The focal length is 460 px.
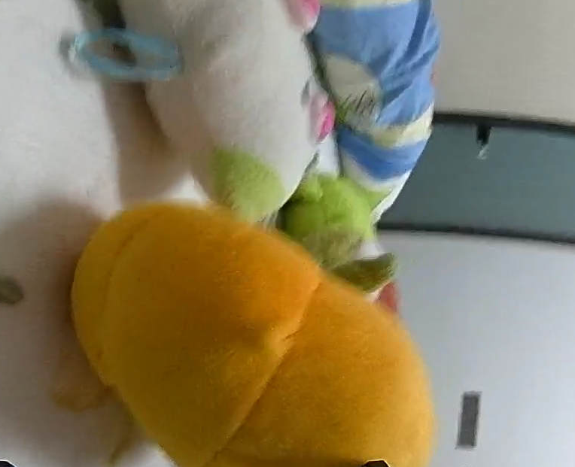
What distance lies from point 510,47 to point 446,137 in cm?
49.0

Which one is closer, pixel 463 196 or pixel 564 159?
pixel 564 159

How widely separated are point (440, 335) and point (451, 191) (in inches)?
26.16

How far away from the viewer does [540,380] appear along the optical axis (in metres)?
1.863

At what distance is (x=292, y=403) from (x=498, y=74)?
155.2cm

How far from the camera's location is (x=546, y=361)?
6.210 feet

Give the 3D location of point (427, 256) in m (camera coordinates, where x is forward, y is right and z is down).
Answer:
(2.285, 0.710, 0.092)

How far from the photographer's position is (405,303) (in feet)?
7.214

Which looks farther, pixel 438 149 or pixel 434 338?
pixel 434 338

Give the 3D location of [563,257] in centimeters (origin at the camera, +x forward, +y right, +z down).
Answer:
(208.2, 142.4, 3.6)

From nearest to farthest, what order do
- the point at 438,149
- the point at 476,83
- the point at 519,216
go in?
1. the point at 476,83
2. the point at 438,149
3. the point at 519,216

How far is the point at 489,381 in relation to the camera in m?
1.923

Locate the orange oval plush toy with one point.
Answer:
(247, 359)

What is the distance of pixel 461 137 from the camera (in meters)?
1.660

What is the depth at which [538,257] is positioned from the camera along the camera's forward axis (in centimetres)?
212.2

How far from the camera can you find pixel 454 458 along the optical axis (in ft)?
5.956

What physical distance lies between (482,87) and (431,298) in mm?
1098

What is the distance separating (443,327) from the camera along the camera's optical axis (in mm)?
2098
